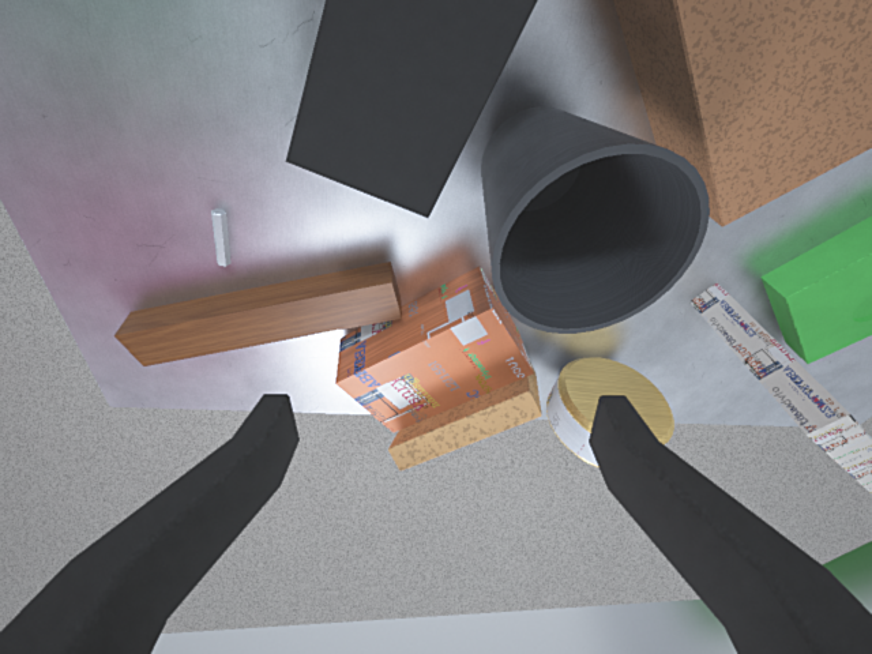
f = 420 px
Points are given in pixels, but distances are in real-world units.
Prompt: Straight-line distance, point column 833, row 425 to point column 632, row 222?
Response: 0.154 m.

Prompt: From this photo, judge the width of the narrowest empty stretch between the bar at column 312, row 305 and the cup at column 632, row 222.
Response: 0.067 m.

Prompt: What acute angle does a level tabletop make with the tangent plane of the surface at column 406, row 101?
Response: 0°.

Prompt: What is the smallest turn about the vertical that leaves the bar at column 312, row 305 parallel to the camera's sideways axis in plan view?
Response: 9°.

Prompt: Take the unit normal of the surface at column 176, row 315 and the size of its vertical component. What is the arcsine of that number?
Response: 0°.

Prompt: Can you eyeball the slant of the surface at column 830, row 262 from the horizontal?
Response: 90°.

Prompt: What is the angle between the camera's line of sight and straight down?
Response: 42°.

